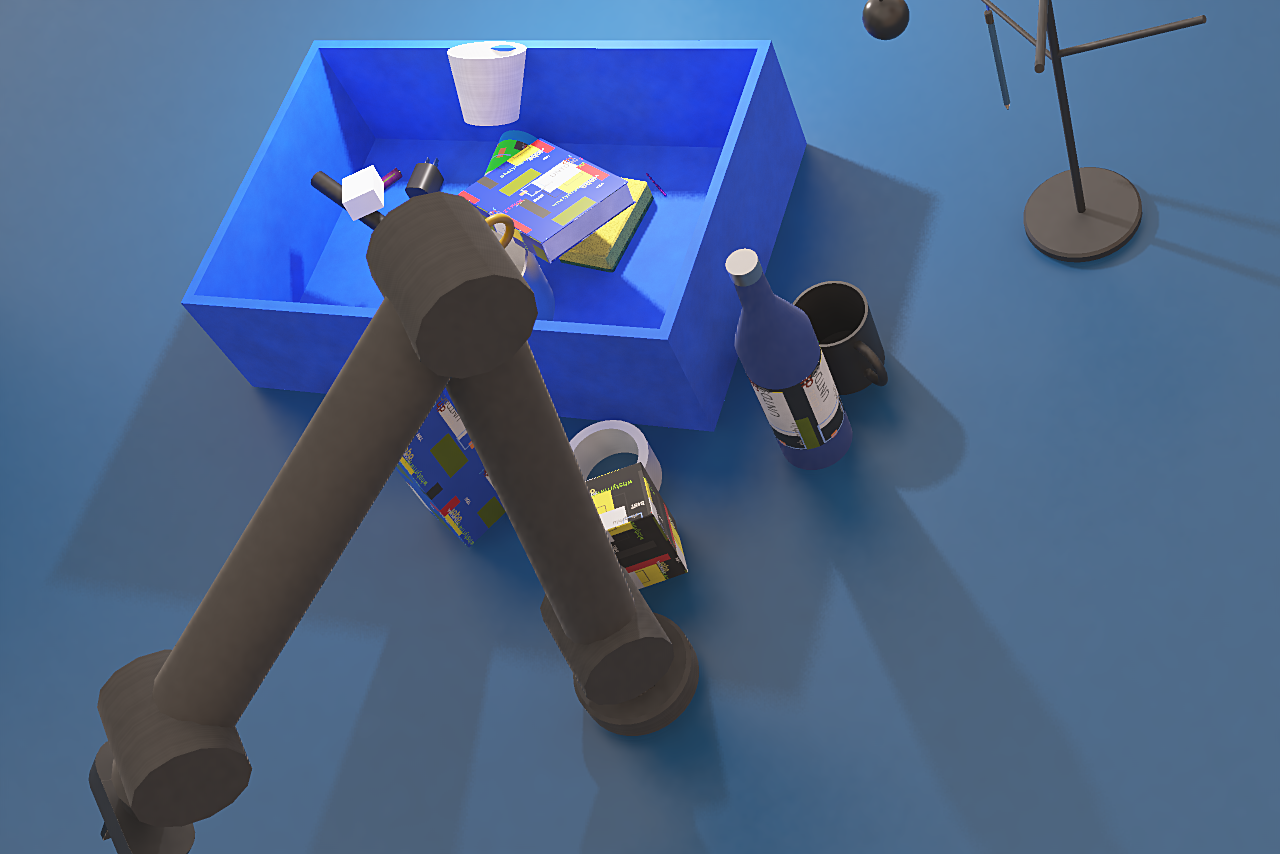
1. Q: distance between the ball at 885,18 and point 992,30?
0.8 feet
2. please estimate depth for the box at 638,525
5.6 feet
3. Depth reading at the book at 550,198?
6.3 feet
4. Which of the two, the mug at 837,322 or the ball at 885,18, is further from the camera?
the mug
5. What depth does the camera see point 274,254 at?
6.9 feet
